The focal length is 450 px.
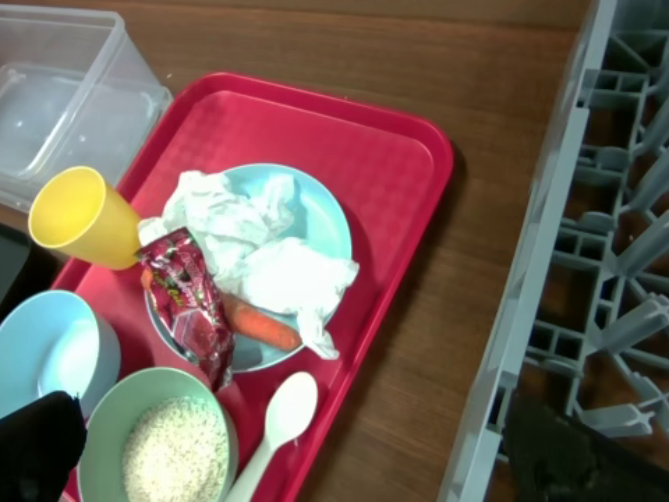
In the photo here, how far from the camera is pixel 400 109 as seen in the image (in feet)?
1.391

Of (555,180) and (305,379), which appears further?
(305,379)

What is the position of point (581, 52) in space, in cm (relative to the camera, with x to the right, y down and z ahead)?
(16.6, -13.4, 32.0)

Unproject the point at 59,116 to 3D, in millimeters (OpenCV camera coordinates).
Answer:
(-341, -167, 526)

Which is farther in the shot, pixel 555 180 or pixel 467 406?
pixel 467 406

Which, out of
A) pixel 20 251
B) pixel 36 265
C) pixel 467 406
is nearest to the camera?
pixel 467 406

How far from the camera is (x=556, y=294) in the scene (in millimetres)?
332

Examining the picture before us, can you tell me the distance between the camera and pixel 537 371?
31.6cm

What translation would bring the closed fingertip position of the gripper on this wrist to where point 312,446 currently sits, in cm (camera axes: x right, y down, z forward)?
(-0.6, 10.0, 21.6)

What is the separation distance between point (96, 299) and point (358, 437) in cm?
27.4

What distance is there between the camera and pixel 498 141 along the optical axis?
391 millimetres

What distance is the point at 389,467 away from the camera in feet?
1.024

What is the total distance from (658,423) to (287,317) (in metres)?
0.246

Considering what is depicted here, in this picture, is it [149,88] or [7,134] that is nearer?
[149,88]

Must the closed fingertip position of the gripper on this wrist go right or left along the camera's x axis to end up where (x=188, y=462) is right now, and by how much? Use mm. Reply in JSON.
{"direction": "left", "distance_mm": 98}

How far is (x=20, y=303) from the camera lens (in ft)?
1.332

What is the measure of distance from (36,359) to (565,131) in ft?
1.501

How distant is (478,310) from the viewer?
1.120ft

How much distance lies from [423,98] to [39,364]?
432mm

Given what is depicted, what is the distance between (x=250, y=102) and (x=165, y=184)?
12.3 cm

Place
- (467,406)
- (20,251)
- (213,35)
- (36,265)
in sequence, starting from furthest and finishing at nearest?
(213,35), (20,251), (36,265), (467,406)

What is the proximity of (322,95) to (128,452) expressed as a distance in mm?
349

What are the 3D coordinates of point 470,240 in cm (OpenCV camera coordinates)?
(10.4, -0.8, 36.2)

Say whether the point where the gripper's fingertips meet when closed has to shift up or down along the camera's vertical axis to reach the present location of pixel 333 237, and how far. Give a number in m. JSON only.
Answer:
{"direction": "up", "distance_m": 0.045}

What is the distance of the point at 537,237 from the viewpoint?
0.248 m

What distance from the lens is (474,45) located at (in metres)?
0.434

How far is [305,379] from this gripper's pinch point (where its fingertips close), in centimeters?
24.6
